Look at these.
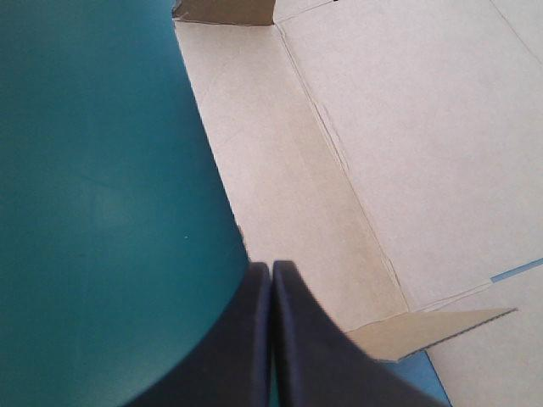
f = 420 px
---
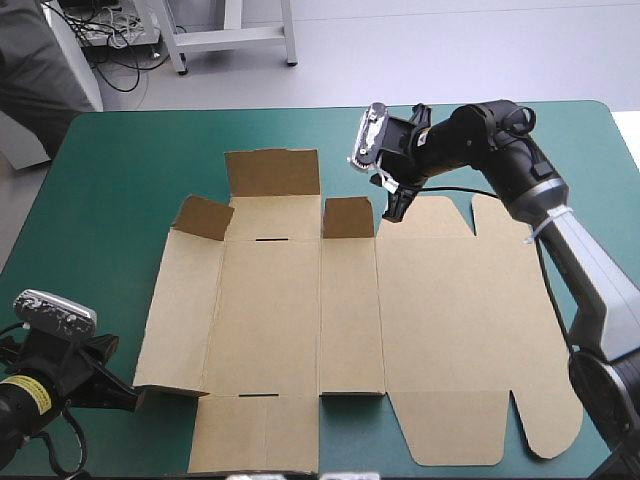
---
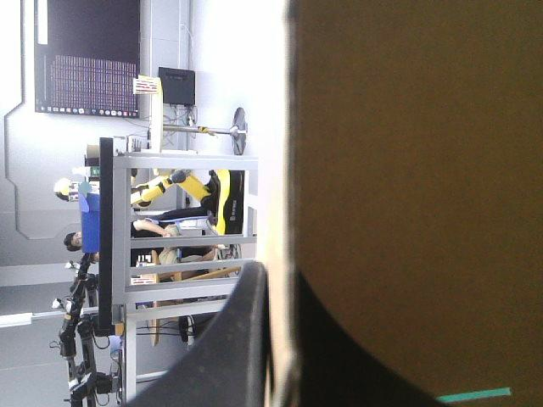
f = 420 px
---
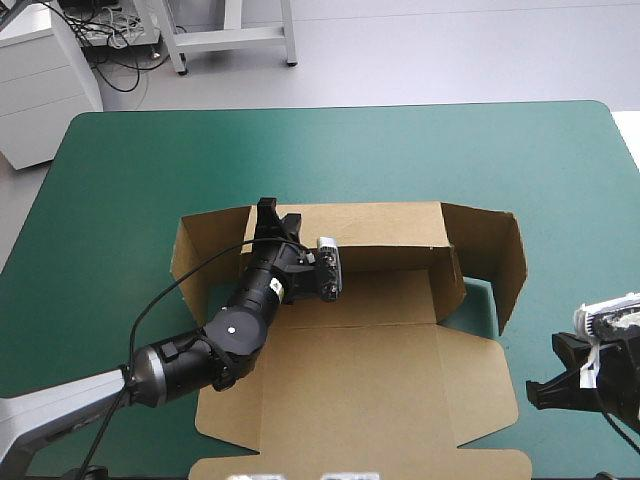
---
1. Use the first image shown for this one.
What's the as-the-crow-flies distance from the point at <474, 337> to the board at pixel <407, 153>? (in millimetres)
137 mm.
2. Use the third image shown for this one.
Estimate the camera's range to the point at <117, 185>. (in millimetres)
1615 mm.
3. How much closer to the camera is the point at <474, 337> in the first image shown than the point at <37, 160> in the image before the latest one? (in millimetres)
4816 mm.
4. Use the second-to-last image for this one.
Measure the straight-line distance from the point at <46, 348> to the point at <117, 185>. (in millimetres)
3175 mm.
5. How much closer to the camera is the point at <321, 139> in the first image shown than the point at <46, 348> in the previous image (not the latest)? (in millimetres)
3612 mm.
